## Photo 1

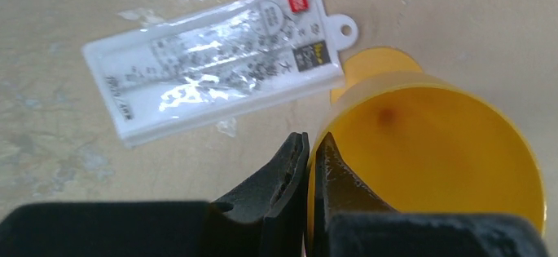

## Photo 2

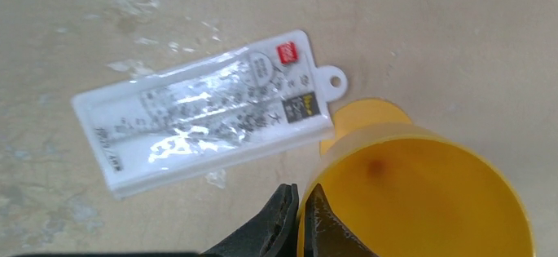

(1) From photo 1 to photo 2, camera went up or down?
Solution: up
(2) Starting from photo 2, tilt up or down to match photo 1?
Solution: down
